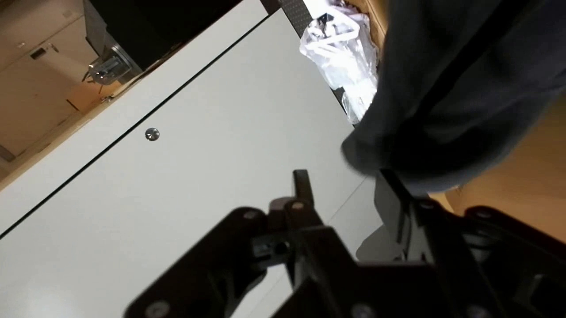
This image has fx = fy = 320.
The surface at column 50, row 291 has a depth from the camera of 134 cm.
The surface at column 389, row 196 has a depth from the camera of 15 cm.
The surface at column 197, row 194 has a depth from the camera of 162 cm.
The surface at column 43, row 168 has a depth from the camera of 128 cm.
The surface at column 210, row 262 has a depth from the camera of 9 cm.
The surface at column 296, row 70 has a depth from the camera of 182 cm.
